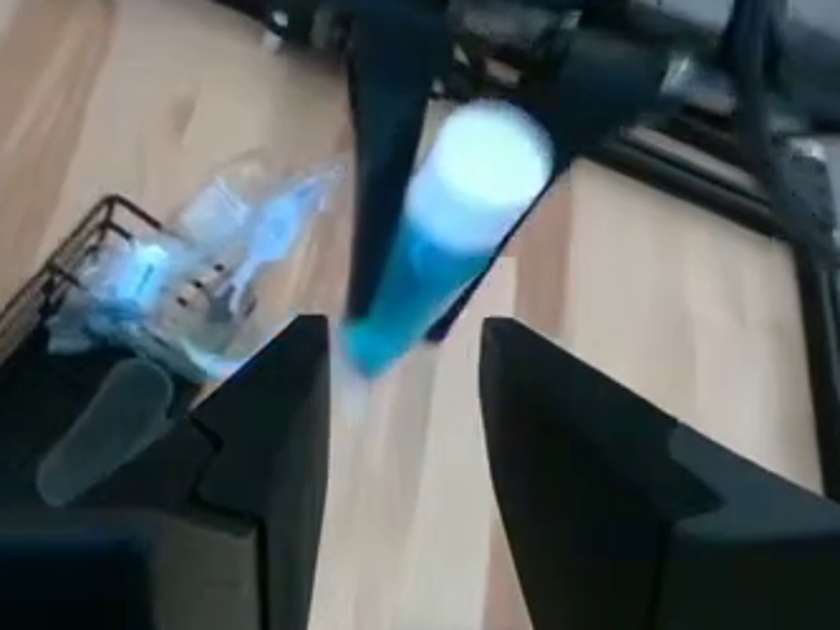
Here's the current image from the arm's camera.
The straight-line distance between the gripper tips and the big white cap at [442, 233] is 6.1 cm.
